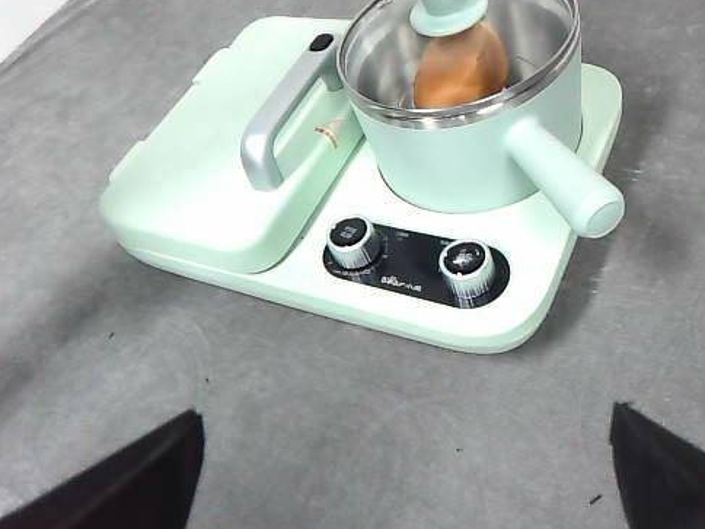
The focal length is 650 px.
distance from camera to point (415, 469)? About 0.406 m.
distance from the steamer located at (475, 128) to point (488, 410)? About 0.177 m.
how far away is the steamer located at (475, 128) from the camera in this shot About 0.386 m.
